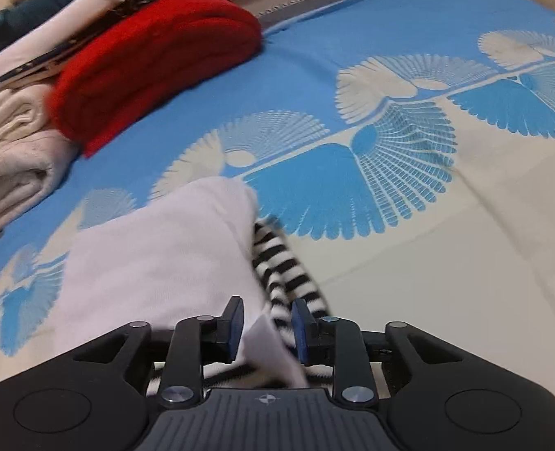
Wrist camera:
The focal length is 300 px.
Query: Tell me if the small white garment at <156, 254> is farther away than the folded red knit at <156, 65>. Reply YES or NO.
Result: NO
Query: Verify: the surface at <94, 116> has smaller depth from the camera than the surface at <113, 205>. Reply YES or NO.
Result: NO
Query: Am I right that the surface at <34, 119> is closer to the camera than the surface at <150, 219>, or not? Reply YES or NO.
Result: NO
Query: I'd like the distance from the camera to the surface at <422, 316>. Answer in centimetres.
Result: 19.7
Query: Based on this photo, what's the distance between the folded red knit at <156, 65> and the small white garment at <156, 254> (centimetres)?
Result: 60.2
Query: Camera distance of the surface at <324, 174> (centimetres)?
Result: 33.1
Query: Is the surface at <360, 220> less than 48 cm away from where the picture was taken? Reply YES or NO.
Result: YES
Query: What's the spatial distance between the surface at <34, 119> and the surface at <422, 316> (centimetres)?
Result: 96.9
